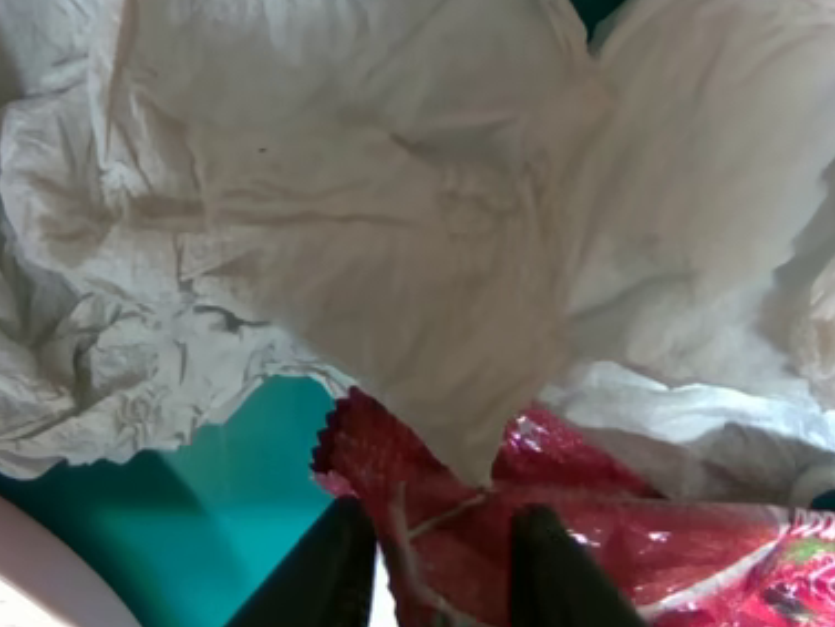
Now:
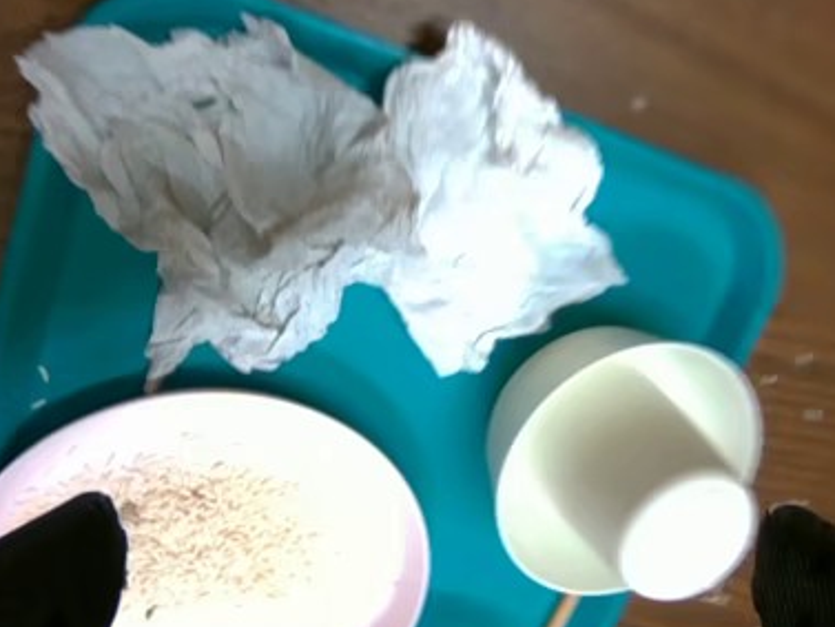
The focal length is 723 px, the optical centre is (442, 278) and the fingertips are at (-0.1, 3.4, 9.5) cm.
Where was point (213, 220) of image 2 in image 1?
[32, 89]
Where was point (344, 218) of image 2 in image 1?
[296, 283]
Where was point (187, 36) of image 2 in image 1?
out of view
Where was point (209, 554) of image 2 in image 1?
out of view
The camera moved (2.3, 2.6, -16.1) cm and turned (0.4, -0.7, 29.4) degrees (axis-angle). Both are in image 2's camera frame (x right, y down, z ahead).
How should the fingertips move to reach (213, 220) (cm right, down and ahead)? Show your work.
Same point in image 1: (32, 89)
Lens distortion: small
Corrected for the turn = (32, 89) rotated by (-0.4, 0.7, -29.4) degrees = (5, 317)
Shift in x = 5 - 213 = -208 px
Pixels from centre = 5 - 442 = -437 px
Depth = (focal length × move right - pixels from centre × move ahead) / shift = (723 × 2.3 - (-437) × (-16.1)) / (-208) = (1662.9 - 7035.7) / (-208) = -5372.8 / (-208) = 25.8 cm
Right of the camera = (x - centre x) × depth / focal length = (213 - 442) × 25.8 / 723 = -8.2 cm
Down from the camera = (y - centre y) × depth / focal length = (220 - 278) × 25.8 / 723 = -2.1 cm
From the fingertips = (right, down, depth) - fingertips = (-8.2, -2.1, 25.8) - (-0.1, 3.4, 9.5) = (-8.1, -5.5, 16.3) cm
Would the fingertips close on that exact spot? no
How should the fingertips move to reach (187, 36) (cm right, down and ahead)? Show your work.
Same point in image 1: out of view, so can't triangulate
Depth ≈ 23.1 cm
Right of the camera = (x - centre x) × depth / focal length = (187 - 442) × 23.1 / 723 = -8.1 cm
Down from the camera = (y - centre y) × depth / focal length = (36 - 278) × 23.1 / 723 = -7.7 cm
From the fingertips = (right, down, depth) - fingertips = (-8.1, -7.7, 23.1) - (-0.1, 3.4, 9.5) = (-8.0, -11.1, 13.6) cm
Would the fingertips close on that exact spot? no
